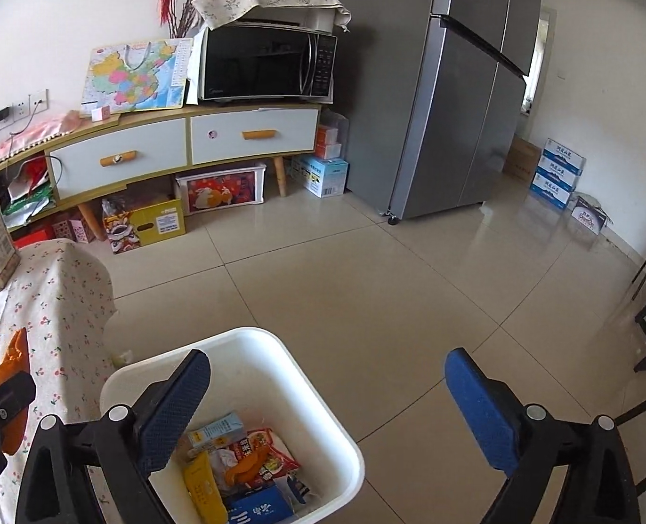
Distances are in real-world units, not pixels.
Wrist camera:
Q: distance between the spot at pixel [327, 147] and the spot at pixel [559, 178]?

About 222.1 cm.

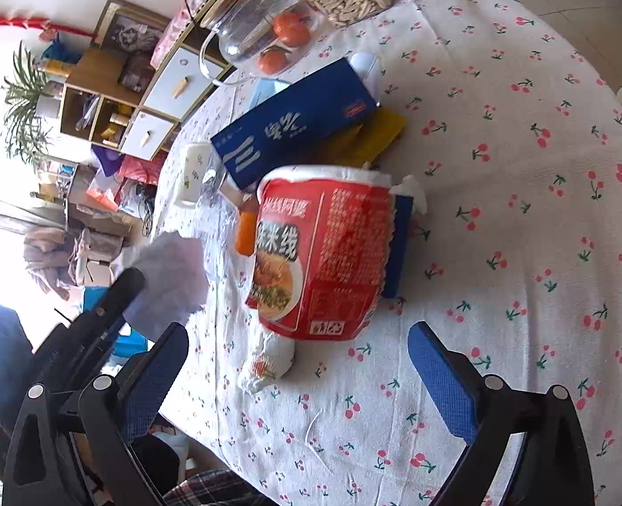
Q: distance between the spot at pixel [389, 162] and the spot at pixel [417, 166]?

About 2.3 cm.

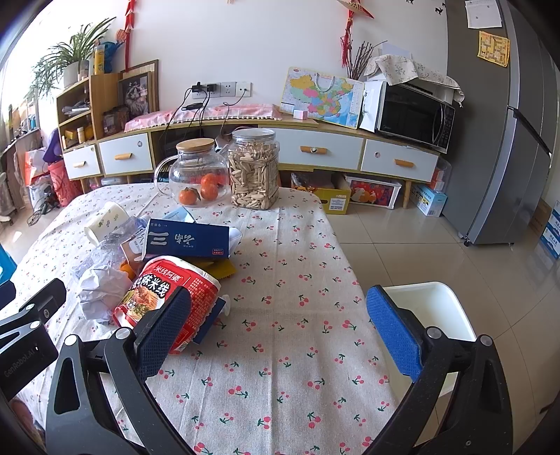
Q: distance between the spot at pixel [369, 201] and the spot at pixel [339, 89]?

About 64.1 cm.

